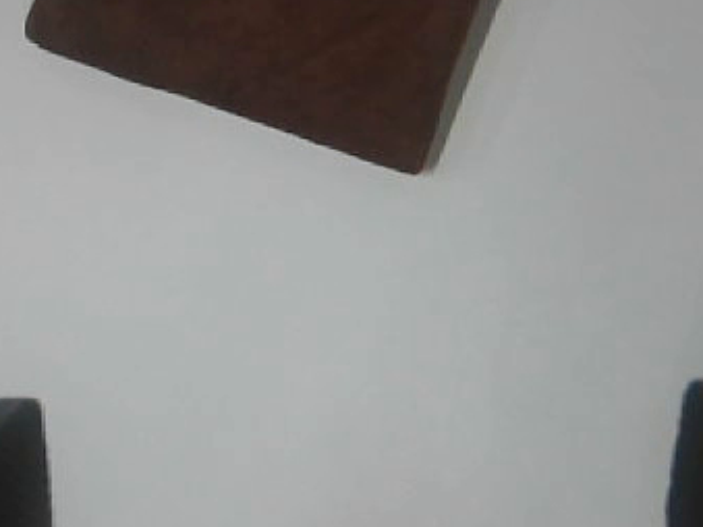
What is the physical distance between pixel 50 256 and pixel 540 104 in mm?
195

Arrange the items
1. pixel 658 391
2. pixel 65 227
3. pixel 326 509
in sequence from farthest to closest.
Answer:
pixel 65 227 → pixel 326 509 → pixel 658 391

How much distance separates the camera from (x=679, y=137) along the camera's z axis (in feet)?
1.01

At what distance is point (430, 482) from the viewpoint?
33.5 centimetres

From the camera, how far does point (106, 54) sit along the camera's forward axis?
1.273 feet

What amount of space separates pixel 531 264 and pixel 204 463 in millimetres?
135

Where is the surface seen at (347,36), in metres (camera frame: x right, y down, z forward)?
(-0.001, -0.077, 0.346)

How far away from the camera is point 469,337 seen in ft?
1.09

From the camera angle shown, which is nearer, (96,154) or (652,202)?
(652,202)

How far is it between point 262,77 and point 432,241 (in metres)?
0.08

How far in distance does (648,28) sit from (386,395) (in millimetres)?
142

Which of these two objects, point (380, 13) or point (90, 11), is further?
point (90, 11)

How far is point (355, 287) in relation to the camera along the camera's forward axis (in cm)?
34.8

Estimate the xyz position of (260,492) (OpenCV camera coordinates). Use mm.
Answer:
(-31, 77, 358)

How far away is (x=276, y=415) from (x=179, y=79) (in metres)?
0.12

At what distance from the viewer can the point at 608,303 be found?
315 mm

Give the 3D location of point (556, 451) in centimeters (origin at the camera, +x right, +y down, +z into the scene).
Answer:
(6.2, 5.7, 31.9)

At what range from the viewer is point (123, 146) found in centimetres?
38.8

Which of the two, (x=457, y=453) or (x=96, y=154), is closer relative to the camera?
(x=457, y=453)

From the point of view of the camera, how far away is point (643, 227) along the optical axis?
312mm

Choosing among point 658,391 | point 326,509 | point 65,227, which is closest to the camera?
point 658,391

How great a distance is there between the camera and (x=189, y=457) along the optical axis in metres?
0.37

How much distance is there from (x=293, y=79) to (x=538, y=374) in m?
0.13
